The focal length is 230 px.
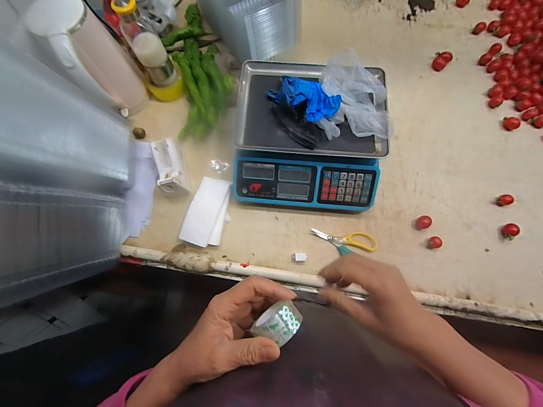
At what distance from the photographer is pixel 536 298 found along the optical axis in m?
0.523

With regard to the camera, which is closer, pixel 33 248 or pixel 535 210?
pixel 33 248

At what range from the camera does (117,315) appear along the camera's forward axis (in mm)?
1048

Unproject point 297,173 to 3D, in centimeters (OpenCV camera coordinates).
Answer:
(5.9, -6.8, 52.5)

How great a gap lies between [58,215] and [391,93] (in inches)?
32.30

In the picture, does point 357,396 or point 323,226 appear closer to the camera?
point 357,396

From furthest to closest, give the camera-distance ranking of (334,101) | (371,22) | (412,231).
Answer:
(371,22), (412,231), (334,101)

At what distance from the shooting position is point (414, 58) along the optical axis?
704mm

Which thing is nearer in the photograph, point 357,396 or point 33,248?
point 357,396

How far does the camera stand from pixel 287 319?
0.725 feet

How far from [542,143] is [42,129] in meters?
1.115

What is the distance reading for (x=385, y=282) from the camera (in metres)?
0.248

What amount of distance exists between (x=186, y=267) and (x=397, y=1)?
1054 mm

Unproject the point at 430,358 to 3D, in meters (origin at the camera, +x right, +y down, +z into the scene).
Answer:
(0.164, 0.160, 0.240)

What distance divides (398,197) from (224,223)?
0.444m

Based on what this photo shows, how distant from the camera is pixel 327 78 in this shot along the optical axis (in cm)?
50.9

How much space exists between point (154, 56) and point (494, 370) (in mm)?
833

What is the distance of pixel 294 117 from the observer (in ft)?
1.696

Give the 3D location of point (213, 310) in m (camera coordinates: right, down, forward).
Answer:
(-0.059, 0.108, 0.236)

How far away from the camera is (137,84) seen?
24.71 inches

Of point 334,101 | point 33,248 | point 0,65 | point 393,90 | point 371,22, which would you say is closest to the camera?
point 0,65

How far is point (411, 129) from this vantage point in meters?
0.647

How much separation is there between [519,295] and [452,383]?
47.4 cm
